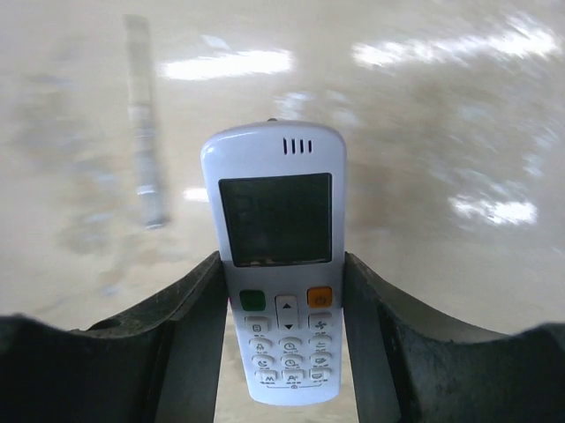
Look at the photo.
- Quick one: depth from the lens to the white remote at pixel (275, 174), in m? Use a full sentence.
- The white remote at pixel (275, 174) has a depth from the camera of 0.111 meters.
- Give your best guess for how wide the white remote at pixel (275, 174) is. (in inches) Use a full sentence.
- The white remote at pixel (275, 174) is approximately 1.7 inches in width.
